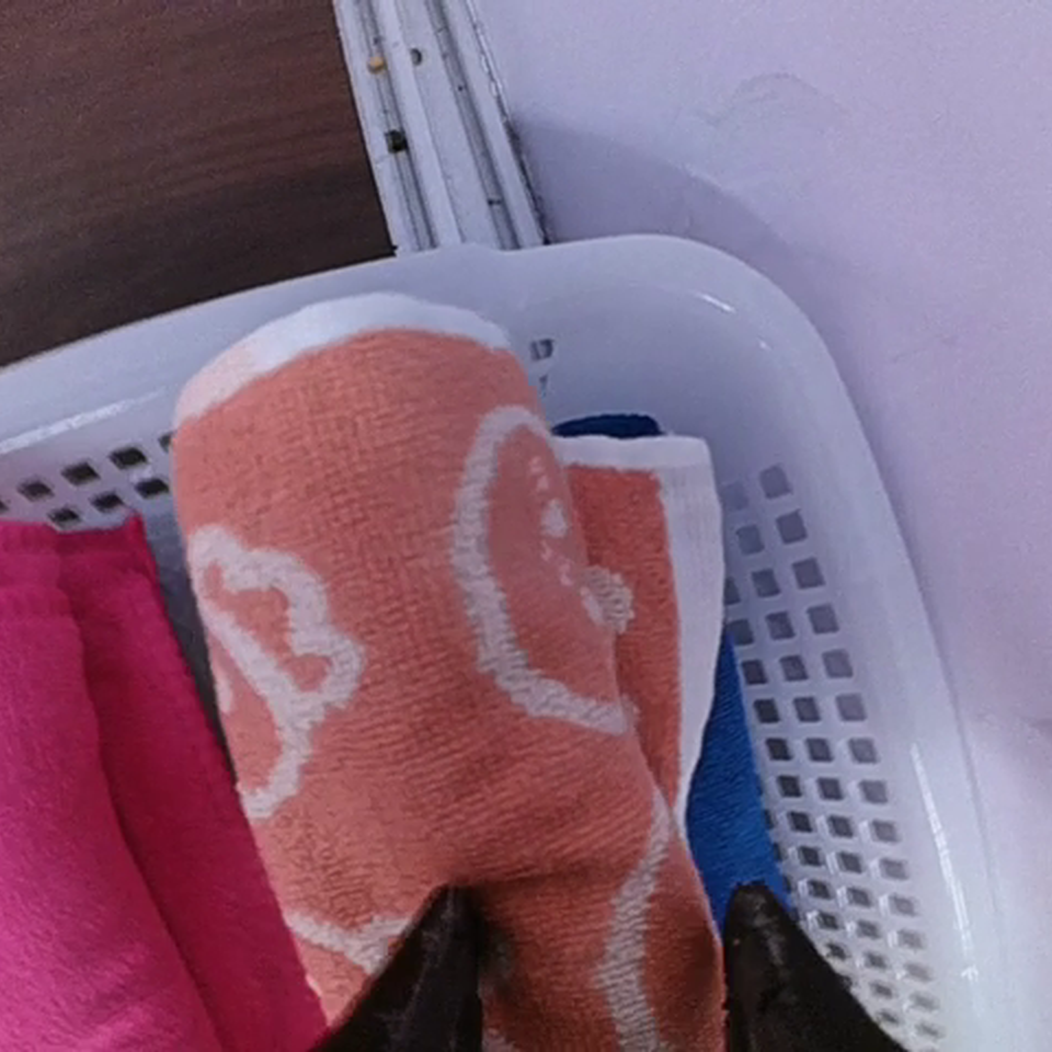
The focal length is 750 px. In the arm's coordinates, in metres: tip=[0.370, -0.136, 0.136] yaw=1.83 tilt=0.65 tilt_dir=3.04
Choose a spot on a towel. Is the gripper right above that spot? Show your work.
Towel: pixel (432, 728)
Going straight down, the gripper lands at: (603, 919)
Gap right in the image ~ -0.022 m
Gap up in the image ~ 0.029 m
Image right, in the arm's axes = (cos(yaw), sin(yaw)) = (cos(1.83), sin(1.83)) = (-0.256, 0.967)
Image up, in the arm's axes = (-sin(yaw), cos(yaw)) = (-0.967, -0.256)
Move = gap right * image right + gap up * image up = -0.022 * (-0.256, 0.967) + 0.029 * (-0.967, -0.256) = (-0.022, -0.029) m
New position = tip + move = (0.370, -0.136) + (-0.022, -0.029) = (0.348, -0.165) m
Distance to move = sqrt((-0.022)**2 + (-0.029)**2) = 0.036 m
Lined up (within 0.02 m)? 0.036 >= 0.02, so no
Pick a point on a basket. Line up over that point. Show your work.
Basket: pixel (656, 327)
Going straight down, the gripper lands at: (603, 919)
Gap right in the image ~ 0.021 m
Gap up in the image ~ 0.102 m
Image right, in the arm's axes = (cos(yaw), sin(yaw)) = (cos(1.83), sin(1.83)) = (-0.256, 0.967)
Image up, in the arm's axes = (-sin(yaw), cos(yaw)) = (-0.967, -0.256)
Move = gap right * image right + gap up * image up = 0.021 * (-0.256, 0.967) + 0.102 * (-0.967, -0.256) = (-0.104, -0.006) m
New position = tip + move = (0.370, -0.136) + (-0.104, -0.006) = (0.266, -0.142) m
Distance to move = sqrt((-0.104)**2 + (-0.006)**2) = 0.104 m
Lined up before moving (within 0.02 m)? 0.104 >= 0.02, so no
